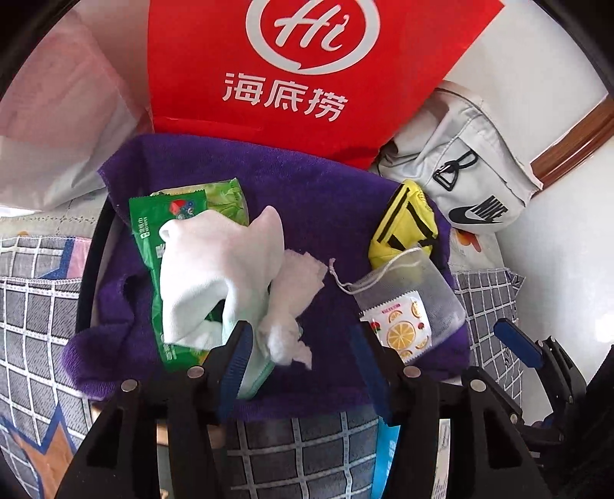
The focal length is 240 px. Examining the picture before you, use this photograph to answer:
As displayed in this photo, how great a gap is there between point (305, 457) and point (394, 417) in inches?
5.55

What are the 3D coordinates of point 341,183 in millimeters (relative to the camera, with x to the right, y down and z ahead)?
(37, -83, 221)

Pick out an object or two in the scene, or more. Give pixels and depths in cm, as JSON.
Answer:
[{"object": "green crinkly plastic wipes packet", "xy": [154, 246], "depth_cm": 13.2}, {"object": "purple terry towel", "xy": [319, 215], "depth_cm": 22.0}]

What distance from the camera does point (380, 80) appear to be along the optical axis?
0.13 metres

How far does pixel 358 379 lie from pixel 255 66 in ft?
0.85

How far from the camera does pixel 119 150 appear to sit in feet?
0.44

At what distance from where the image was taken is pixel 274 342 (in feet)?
0.47

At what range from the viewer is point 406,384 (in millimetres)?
69

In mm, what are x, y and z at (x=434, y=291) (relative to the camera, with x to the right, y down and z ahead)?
(123, 23, 196)

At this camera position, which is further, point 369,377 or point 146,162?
point 146,162

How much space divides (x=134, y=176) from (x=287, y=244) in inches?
5.78

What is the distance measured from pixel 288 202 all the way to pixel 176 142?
0.387 ft

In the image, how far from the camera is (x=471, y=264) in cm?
31.4

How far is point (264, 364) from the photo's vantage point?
0.473ft

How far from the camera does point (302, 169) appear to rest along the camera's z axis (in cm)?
20.5

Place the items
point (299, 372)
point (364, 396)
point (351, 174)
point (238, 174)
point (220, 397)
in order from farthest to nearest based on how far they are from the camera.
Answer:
point (351, 174) → point (238, 174) → point (299, 372) → point (364, 396) → point (220, 397)

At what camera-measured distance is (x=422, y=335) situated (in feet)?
0.65

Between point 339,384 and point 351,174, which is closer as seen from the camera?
point 339,384
